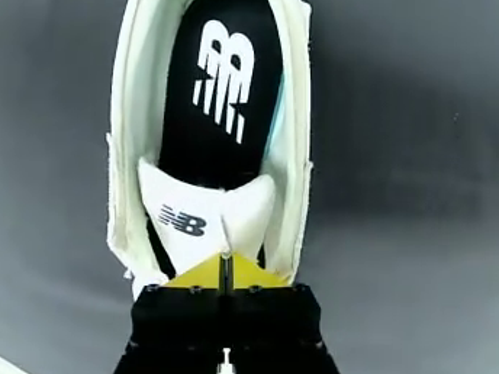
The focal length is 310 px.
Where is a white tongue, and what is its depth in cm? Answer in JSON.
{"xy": [200, 222], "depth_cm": 10.0}
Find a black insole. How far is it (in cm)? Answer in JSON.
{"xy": [227, 63], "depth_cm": 14.8}
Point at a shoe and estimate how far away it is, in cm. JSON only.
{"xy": [211, 164], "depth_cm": 16.5}
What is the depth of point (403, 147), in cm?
18.4
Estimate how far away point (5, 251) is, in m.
0.256
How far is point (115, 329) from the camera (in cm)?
25.4
